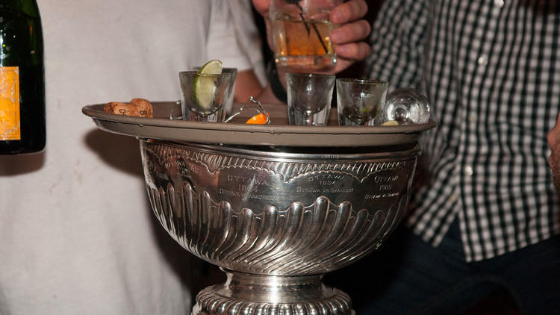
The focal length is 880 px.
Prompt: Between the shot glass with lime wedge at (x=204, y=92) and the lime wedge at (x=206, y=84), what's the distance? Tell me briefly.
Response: About 8 mm apart.

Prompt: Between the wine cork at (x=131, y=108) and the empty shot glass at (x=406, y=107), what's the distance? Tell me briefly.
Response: About 287 mm apart.

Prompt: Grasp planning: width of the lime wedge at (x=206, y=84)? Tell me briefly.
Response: Just about 21 mm.

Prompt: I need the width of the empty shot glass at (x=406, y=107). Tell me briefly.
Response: About 48 mm.

